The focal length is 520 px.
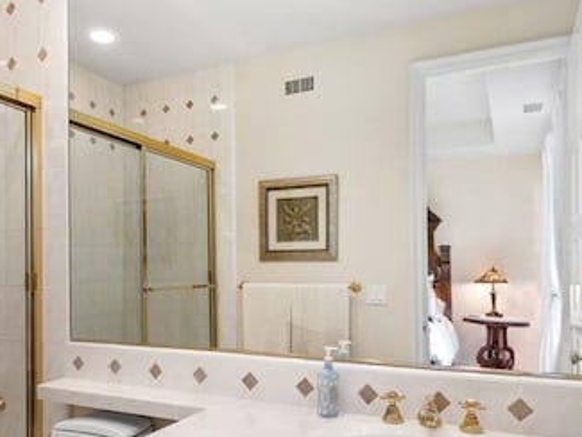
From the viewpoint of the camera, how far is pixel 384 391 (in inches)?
54.8

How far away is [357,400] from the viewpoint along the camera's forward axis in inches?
55.5

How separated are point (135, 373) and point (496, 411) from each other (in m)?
1.13

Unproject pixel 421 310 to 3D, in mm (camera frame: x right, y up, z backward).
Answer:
(348, -254, -1411)

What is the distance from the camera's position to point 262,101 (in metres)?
1.66

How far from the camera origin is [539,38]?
1375 mm

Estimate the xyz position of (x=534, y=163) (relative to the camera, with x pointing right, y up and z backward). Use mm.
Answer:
(601, 129, -1363)

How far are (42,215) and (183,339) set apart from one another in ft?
2.50

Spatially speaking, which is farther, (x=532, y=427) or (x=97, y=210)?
(x=97, y=210)

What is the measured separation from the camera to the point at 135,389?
1.65 meters

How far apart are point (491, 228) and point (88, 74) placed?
4.89 feet

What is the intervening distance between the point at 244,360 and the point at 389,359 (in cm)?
44

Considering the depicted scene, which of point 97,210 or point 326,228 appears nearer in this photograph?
point 326,228

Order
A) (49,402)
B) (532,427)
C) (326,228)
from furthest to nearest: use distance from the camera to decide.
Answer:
1. (49,402)
2. (326,228)
3. (532,427)

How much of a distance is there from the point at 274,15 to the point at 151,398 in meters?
1.25

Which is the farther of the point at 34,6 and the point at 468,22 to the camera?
the point at 34,6

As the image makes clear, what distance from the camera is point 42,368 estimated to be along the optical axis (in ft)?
6.13

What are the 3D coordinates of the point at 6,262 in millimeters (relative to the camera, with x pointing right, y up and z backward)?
(-1094, -170, -1897)

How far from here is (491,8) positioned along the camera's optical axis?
1.42m

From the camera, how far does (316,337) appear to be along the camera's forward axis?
1518 millimetres

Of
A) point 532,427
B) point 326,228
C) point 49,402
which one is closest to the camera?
point 532,427

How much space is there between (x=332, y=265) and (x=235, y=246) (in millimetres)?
331

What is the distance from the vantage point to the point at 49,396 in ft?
5.52
